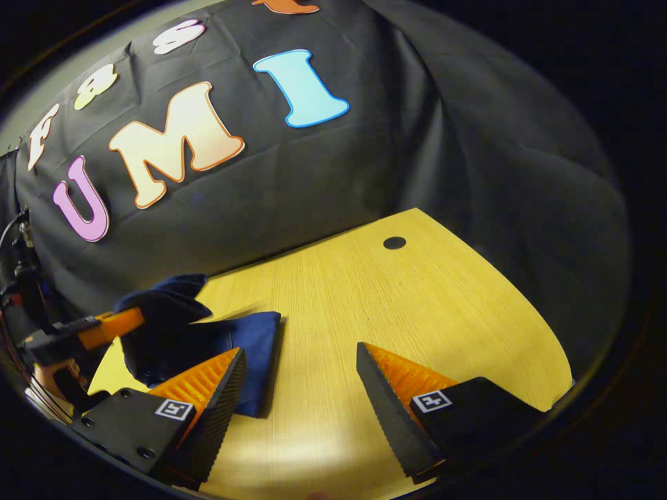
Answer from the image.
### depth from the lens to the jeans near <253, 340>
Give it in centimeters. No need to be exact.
around 37 cm

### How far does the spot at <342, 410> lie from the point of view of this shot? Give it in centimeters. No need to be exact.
around 24 cm

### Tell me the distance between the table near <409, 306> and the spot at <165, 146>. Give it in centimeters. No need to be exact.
around 68 cm

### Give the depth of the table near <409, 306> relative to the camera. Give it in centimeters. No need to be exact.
around 38 cm

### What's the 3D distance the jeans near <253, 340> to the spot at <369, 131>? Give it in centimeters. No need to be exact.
around 62 cm

